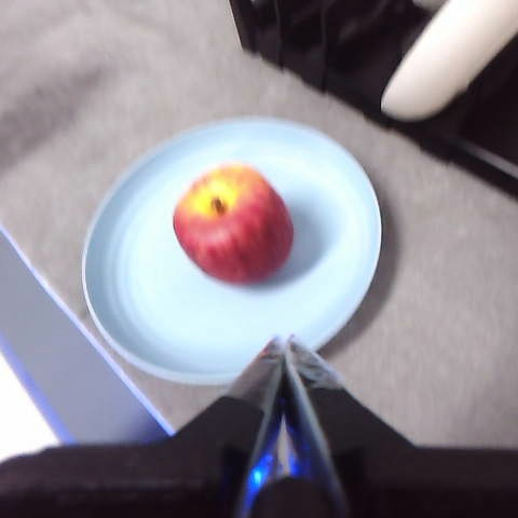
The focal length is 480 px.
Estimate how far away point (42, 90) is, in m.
0.455
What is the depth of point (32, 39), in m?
0.497
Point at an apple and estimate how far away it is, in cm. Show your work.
Position in the image: (234, 225)
Edges: (195, 181), (273, 272)
Apparent span = √((273 − 195)² + (272 − 181)²) = 120 px
Physical span ≈ 7.3 cm
Depth = focal length × physical span / apparent span = 480 × 7.3 / 120 = 29.2 cm
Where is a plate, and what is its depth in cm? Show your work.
Position in the image: (330, 248)
Edges: (87, 302), (374, 193)
Apparent span = √((374 − 87)² + (302 − 193)²) = 307 px
Physical span ≈ 19.9 cm
Depth = focal length × physical span / apparent span = 480 × 19.9 / 307 = 31.1 cm
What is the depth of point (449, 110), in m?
0.325
